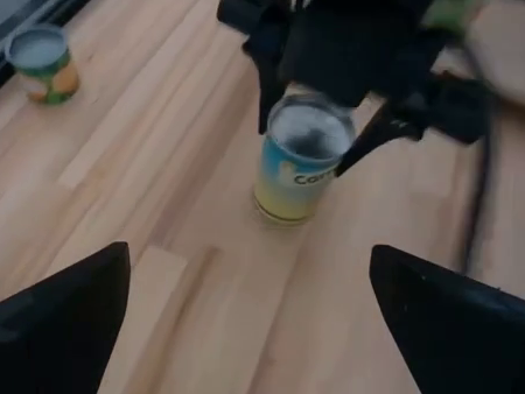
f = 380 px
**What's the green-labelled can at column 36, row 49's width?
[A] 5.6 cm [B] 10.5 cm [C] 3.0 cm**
[A] 5.6 cm

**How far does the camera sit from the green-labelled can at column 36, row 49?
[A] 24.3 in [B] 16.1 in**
[B] 16.1 in

